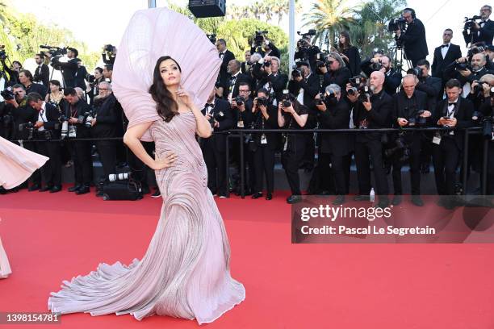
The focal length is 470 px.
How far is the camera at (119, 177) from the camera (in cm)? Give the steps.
Opposite edges: (108, 178), (130, 176)
Real span: about 32.6 cm
Span in pixels = sqrt((130 - 108)^2 + (178 - 176)^2) = 22 px
Distance from the camera = focal length * real span / span in pixels = 470 * 32.6 / 22 = 696.5 cm
